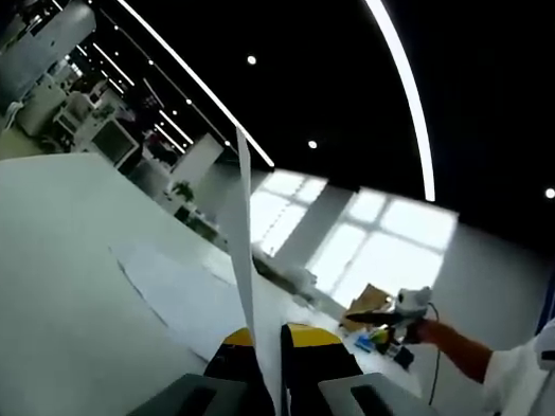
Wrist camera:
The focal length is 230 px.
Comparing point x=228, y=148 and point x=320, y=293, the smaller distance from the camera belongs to point x=320, y=293.
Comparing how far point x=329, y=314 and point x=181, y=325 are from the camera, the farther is point x=329, y=314.
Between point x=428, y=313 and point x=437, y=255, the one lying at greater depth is point x=437, y=255.
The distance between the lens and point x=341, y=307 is two hundred fifty-three centimetres.
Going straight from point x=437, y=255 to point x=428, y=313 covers seventy-four centimetres.
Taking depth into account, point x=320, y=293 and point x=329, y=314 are thirty-five centimetres apart.
